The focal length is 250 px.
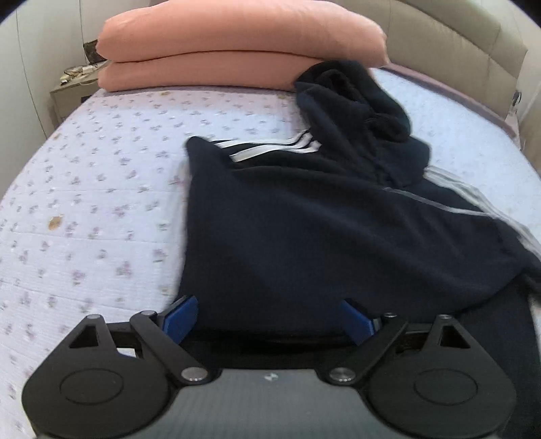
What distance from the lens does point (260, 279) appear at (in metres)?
0.197

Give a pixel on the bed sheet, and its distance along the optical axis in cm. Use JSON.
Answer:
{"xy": [101, 189], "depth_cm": 24.6}

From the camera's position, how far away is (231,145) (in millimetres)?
287

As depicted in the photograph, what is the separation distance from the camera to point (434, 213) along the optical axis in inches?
10.79

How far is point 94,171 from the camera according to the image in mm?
261

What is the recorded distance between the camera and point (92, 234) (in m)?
0.212

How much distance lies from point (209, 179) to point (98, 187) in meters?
0.148

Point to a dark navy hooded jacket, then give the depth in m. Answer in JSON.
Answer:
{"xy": [321, 230], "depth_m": 0.233}

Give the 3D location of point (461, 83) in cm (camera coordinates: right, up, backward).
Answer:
(90.1, 74.6, -77.7)

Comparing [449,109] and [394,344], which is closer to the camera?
[394,344]

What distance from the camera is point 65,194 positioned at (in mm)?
234

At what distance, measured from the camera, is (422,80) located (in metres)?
0.754

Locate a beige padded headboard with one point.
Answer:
[456, 37]

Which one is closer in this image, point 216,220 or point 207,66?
point 216,220

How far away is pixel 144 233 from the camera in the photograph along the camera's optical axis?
223 millimetres

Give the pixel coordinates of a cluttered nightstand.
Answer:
(73, 88)

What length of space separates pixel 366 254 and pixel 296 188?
3.86 inches

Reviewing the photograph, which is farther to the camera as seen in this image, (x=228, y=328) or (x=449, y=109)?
(x=449, y=109)

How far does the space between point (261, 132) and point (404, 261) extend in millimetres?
259

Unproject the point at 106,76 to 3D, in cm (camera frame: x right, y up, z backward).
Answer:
(-34.9, 34.2, -36.1)

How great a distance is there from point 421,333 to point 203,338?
0.447 ft
